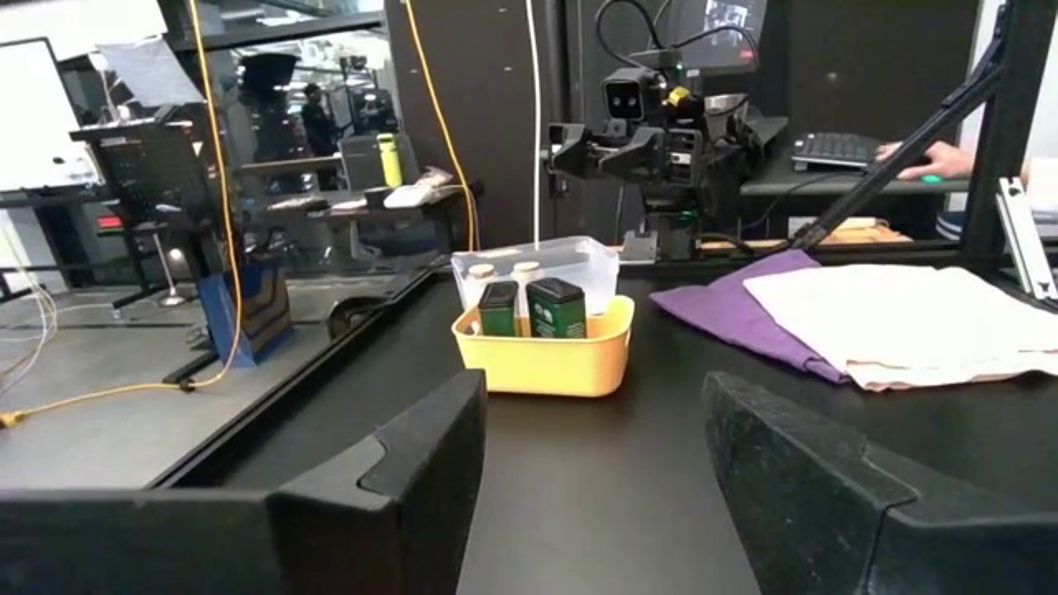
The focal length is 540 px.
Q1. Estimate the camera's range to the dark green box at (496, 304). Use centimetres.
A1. approximately 46.6 centimeters

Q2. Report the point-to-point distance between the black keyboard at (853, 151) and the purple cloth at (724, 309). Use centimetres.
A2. approximately 76.2 centimeters

